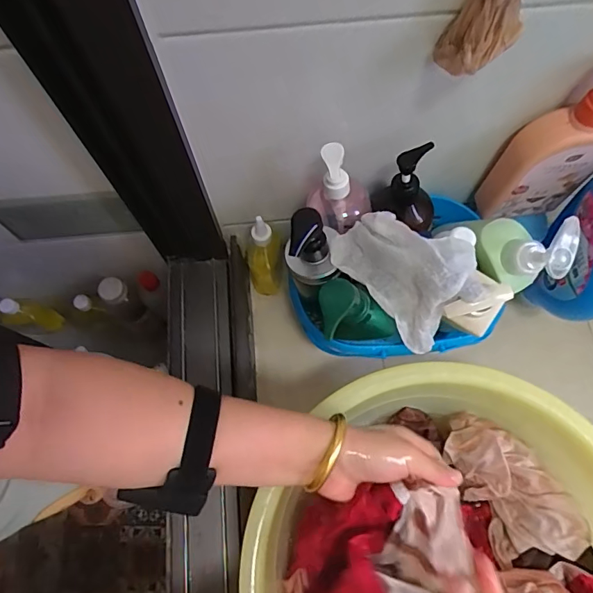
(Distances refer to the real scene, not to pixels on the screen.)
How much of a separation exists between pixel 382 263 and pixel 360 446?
6.73 inches

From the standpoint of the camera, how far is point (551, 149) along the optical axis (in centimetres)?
46.2

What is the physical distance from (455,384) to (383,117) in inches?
10.83

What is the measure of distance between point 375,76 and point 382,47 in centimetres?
3.0

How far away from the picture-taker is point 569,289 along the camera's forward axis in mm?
514

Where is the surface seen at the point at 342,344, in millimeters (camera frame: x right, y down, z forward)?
(54, 56, 537)

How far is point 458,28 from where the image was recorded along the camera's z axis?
35.0 centimetres

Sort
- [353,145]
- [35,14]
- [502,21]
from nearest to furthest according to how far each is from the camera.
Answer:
[35,14]
[502,21]
[353,145]

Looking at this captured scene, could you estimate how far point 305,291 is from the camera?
21.83 inches

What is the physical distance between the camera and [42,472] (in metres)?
0.30

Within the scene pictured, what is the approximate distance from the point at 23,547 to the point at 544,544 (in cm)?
76.6

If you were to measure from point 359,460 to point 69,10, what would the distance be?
1.207 ft

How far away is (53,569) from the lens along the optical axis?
74.3 cm

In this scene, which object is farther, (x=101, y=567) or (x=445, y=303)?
(x=101, y=567)

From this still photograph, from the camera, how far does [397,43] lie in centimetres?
36.5

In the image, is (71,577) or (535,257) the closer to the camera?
(535,257)

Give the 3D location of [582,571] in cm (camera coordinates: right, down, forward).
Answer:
(28.0, 26.9, 45.3)

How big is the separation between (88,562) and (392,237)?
72.4 centimetres

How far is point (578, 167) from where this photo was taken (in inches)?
19.51

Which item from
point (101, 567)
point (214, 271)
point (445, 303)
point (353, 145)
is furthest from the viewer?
point (101, 567)

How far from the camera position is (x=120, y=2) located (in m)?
0.28

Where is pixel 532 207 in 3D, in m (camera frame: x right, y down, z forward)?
(0.292, -0.110, 0.573)

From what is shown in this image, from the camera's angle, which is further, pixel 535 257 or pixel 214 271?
pixel 214 271
